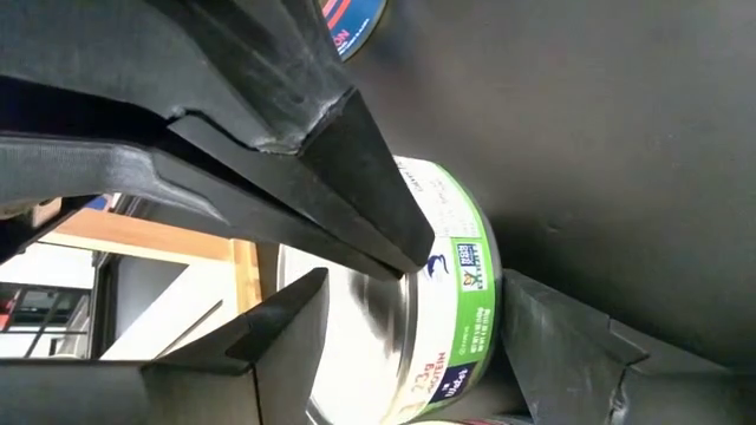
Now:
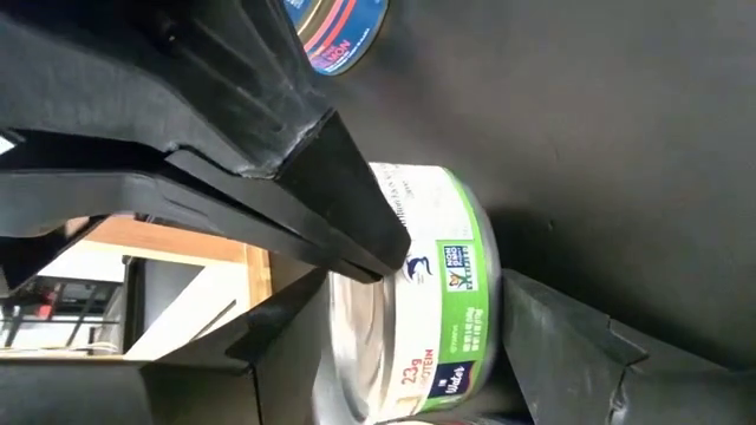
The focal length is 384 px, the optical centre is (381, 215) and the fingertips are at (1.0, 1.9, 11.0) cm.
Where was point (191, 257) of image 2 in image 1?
[174, 255]
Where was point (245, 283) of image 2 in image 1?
[232, 283]
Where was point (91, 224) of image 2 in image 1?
[62, 215]
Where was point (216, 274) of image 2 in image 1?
[201, 273]
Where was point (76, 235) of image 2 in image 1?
[44, 226]
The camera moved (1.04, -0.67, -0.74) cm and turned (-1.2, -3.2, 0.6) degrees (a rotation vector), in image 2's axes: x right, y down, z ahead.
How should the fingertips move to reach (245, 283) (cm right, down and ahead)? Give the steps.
In image 1: (232, 283)
Lens distortion: small
With the camera's turn undone = (232, 283) rotated by (1.2, 3.2, -0.6) degrees = (257, 275)
Parallax in x = 257 - 245 = 12 px
Pixels from centre = 257 - 381 = -124 px
Depth = (focal length * move right - pixels from centre * move ahead) / parallax = (384 * 1.04 - (-124) * (-0.74)) / 12 = (399.36 - 91.76) / 12 = 307.6 / 12 = 25.6 cm
Right of the camera = (x - centre x) * depth / focal length = (245 - 381) * 25.6 / 384 = -9.1 cm
Down from the camera = (y - centre y) * depth / focal length = (283 - 215) * 25.6 / 384 = 4.5 cm
From the fingertips = (right, down, depth) - fingertips = (-9.1, 4.5, 25.6) - (1.0, 1.9, 11.0) = (-10.1, 2.6, 14.6) cm
Would closing now pinch that exact spot? no
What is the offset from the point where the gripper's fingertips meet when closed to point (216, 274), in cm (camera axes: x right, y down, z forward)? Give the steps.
In image 1: (201, 273)
Lens distortion: small, but the point shifts too little to triangulate reliably
Depth by eye ~ 28.2 cm
Right of the camera = (x - centre x) * depth / focal length = (216 - 381) * 28.2 / 384 = -12.1 cm
Down from the camera = (y - centre y) * depth / focal length = (274 - 215) * 28.2 / 384 = 4.3 cm
From the fingertips = (right, down, depth) - fingertips = (-12.1, 4.3, 28.2) - (1.0, 1.9, 11.0) = (-13.1, 2.4, 17.2) cm
Would closing now pinch that exact spot? no
